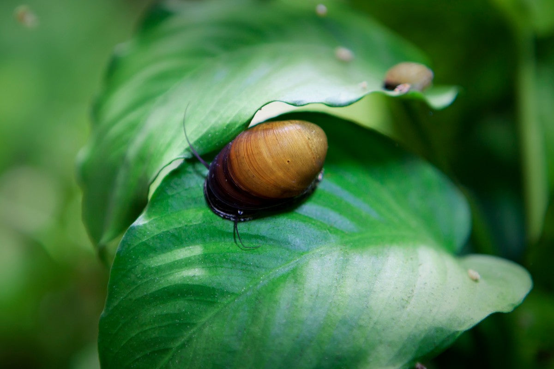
From the spot at pixel (317, 288), how far is the golden brown snail shell @ (266, 169)? Use mm. A rough figure will do. Looks like 21 millimeters.
What's the distance from my viewpoint to the golden brown snail shell @ (266, 169)? Use mm. A rough figure will do. The depth is 87 millimeters.
Give me the depth of the spot at pixel (278, 257). Use mm. A rough figure will do. Somewhere near 84 millimeters.
How far does the camera sit from the spot at pixel (378, 254)? Use mm. A rough figure will do. I'd say 87 millimeters.
Give me the direct distance from the spot at pixel (278, 257) to the spot at pixel (378, 254). Use mm. A rough figure will do. Best guess: 16 millimeters.
What's the distance to the spot at pixel (317, 288) from the camera position? Use mm. A rough figure will do. The spot at pixel (317, 288) sits about 82 millimeters away.
Quick one: depth of the spot at pixel (118, 293)? Use mm. A rough figure will do. 85 millimeters or so.
